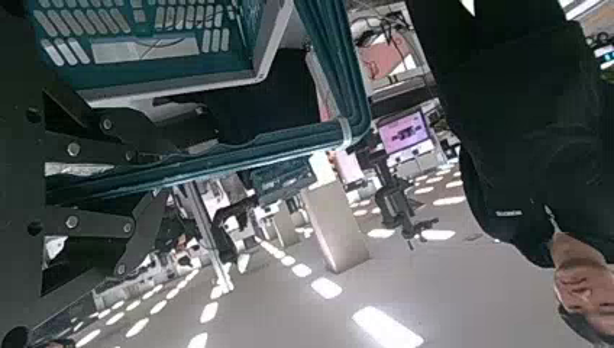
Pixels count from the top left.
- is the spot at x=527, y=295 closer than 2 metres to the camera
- No
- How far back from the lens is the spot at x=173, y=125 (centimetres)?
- Roughly 255.5 centimetres
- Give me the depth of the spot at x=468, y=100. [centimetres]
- Roughly 103.5 centimetres
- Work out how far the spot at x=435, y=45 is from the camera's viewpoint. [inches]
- Roughly 44.4 inches
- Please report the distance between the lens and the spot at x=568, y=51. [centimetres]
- Roughly 86.6 centimetres
